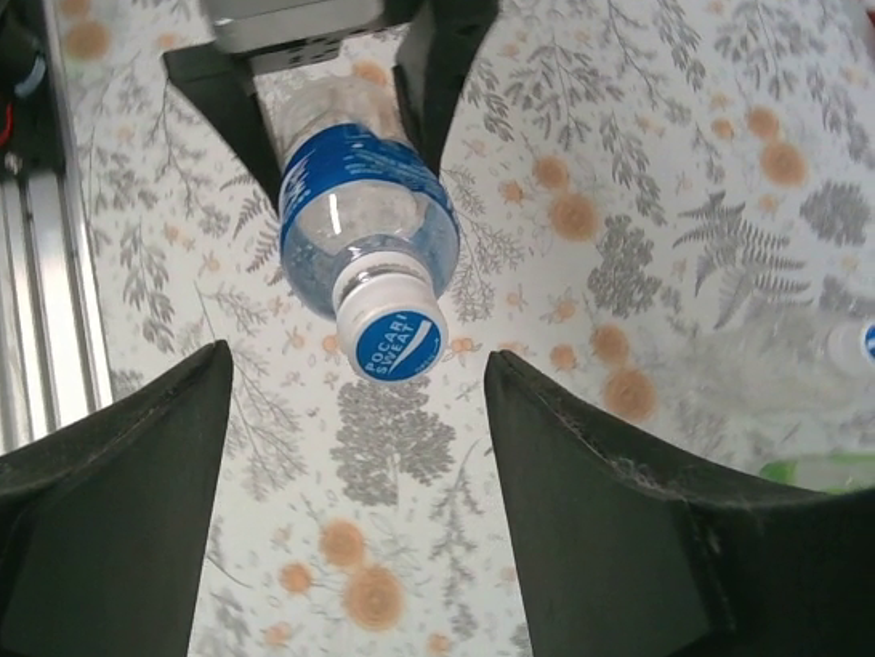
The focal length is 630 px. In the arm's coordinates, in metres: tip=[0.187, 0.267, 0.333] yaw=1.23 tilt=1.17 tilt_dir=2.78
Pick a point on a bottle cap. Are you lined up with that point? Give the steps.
Bottle cap: pixel (851, 340)
Spot straight below the gripper: (353, 379)
Gap right in the picture ≈ 0.272 m
Gap up in the picture ≈ 0.044 m
Picture right, in the arm's axes = (cos(yaw), sin(yaw)) = (cos(1.23), sin(1.23)) = (0.334, 0.942)
Picture up, in the arm's axes = (-sin(yaw), cos(yaw)) = (-0.942, 0.334)
Move = gap right × picture right + gap up × picture up = 0.272 × (0.334, 0.942) + 0.044 × (-0.942, 0.334) = (0.049, 0.271) m
Target = tip + move = (0.187, 0.267) + (0.049, 0.271) = (0.236, 0.538) m
Distance to move = √(0.049² + 0.271²) = 0.275 m
Lined up (within 0.02 m)? 0.275 ≥ 0.02, so no
